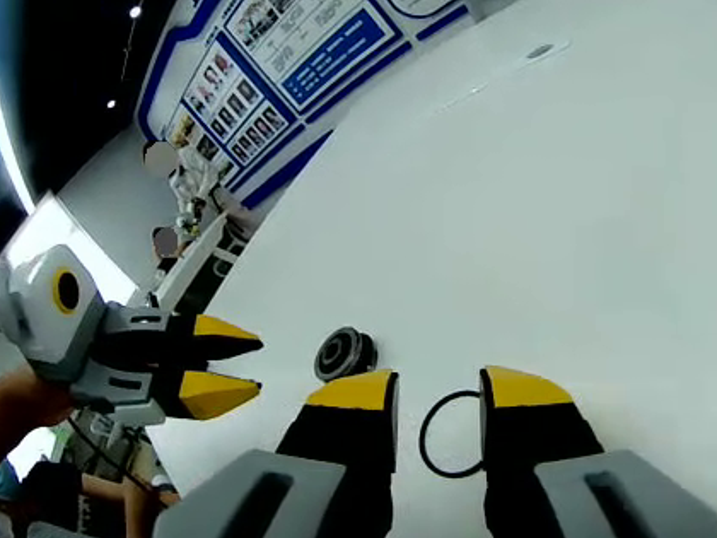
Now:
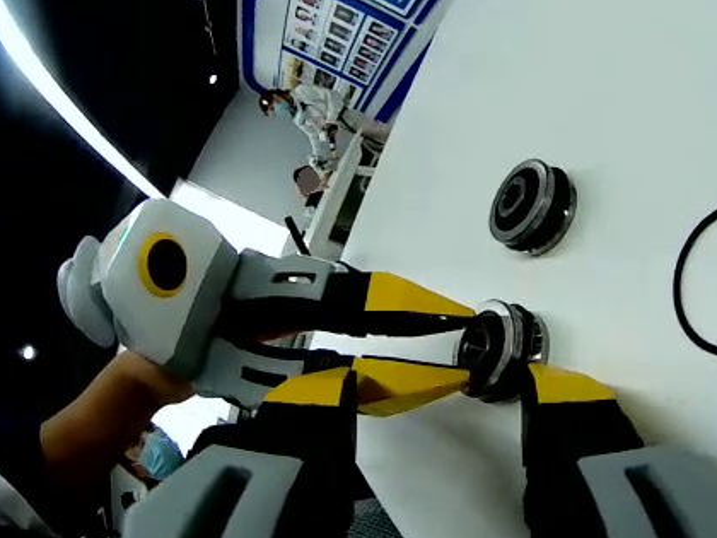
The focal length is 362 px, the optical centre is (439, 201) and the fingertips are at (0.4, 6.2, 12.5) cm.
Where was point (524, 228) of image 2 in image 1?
[336, 374]
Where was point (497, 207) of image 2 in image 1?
[321, 356]
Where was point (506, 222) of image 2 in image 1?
[326, 368]
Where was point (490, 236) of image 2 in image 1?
[314, 373]
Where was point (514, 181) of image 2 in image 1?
[334, 341]
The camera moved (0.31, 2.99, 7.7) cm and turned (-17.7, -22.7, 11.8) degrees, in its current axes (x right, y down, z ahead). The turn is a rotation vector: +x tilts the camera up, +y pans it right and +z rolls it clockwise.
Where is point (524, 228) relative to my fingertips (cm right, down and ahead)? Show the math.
Match in image 1: (336, 374)
Lens distortion: too large to triangulate
Depth ≈ 14.9 cm
Right of the camera = (x - centre x) * depth / focal length = (524 - 439) * 14.9 / 362 = 3.5 cm
Down from the camera = (y - centre y) * depth / focal length = (228 - 201) * 14.9 / 362 = 1.1 cm
From the fingertips = (right, down, depth) - fingertips = (3.5, 1.1, 14.9) - (0.4, 6.2, 12.5) = (3.1, -5.1, 2.4) cm
Would closing now pinch that exact spot? no
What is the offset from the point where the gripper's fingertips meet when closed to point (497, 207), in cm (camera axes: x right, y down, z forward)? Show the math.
Match in image 1: (321, 356)
Lens distortion: too large to triangulate
Depth ≈ 17.5 cm
Right of the camera = (x - centre x) * depth / focal length = (497 - 439) * 17.5 / 362 = 2.8 cm
Down from the camera = (y - centre y) * depth / focal length = (207 - 201) * 17.5 / 362 = 0.3 cm
From the fingertips = (right, down, depth) - fingertips = (2.8, 0.3, 17.5) - (0.4, 6.2, 12.5) = (2.4, -5.9, 5.0) cm
Would closing now pinch that exact spot? no
